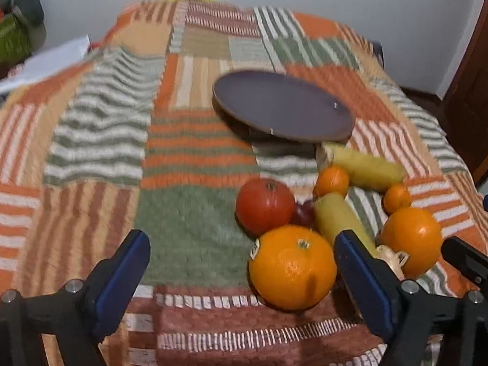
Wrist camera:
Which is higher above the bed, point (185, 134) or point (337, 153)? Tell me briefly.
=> Point (337, 153) is higher.
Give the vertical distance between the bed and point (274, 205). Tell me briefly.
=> Its height is 3.2 centimetres.
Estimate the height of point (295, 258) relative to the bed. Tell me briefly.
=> Its height is 3.9 centimetres.
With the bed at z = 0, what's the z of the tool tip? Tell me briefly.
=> The drop is 7.2 centimetres.
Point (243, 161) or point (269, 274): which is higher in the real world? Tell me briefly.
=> Point (269, 274) is higher.
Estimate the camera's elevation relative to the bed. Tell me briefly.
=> The camera is at 18.8 centimetres.
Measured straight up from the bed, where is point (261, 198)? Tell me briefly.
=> It's 3.3 centimetres up.
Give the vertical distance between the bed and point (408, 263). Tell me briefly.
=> Its height is 2.8 centimetres.
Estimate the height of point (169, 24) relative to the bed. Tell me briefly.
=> Its height is 3.0 centimetres.
